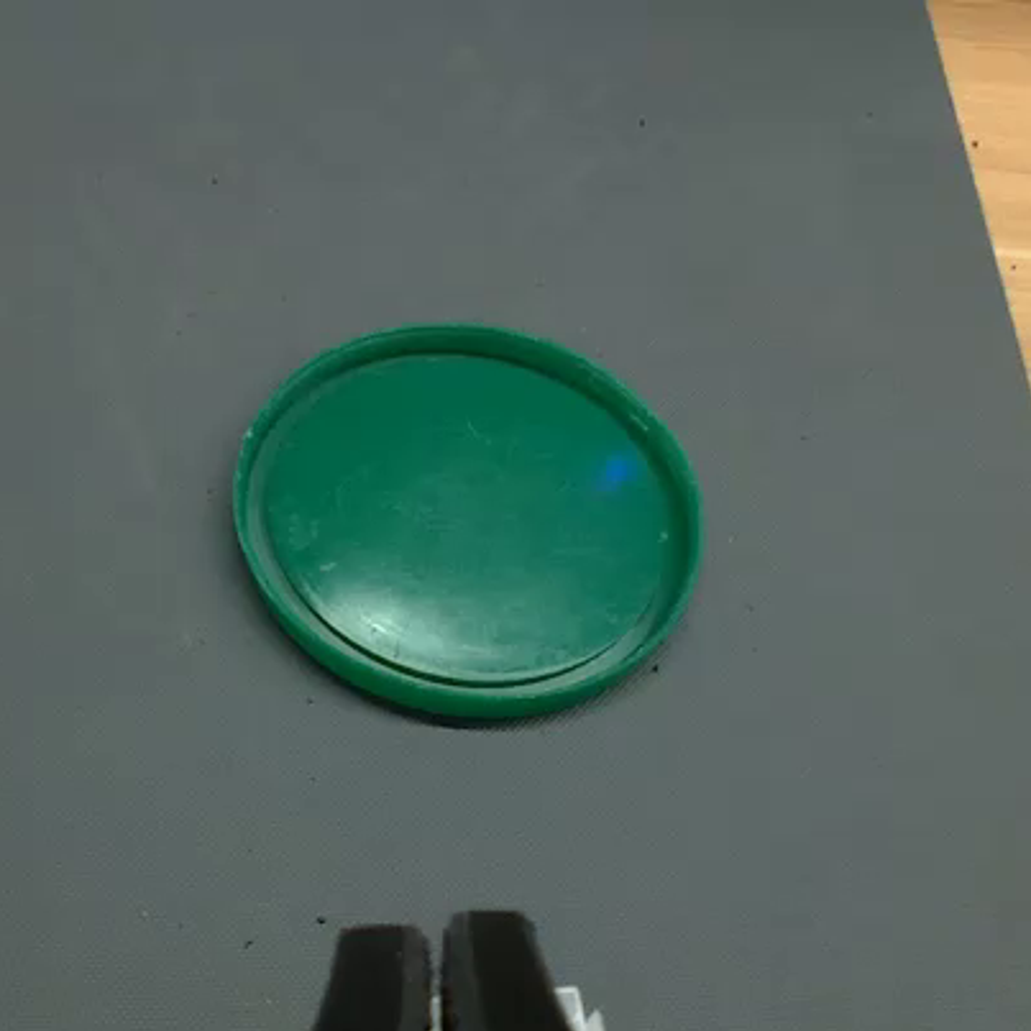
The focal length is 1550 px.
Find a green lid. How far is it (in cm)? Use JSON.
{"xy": [472, 518], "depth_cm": 28.5}
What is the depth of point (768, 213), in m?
0.339
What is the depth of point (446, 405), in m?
0.300
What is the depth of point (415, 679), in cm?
26.6
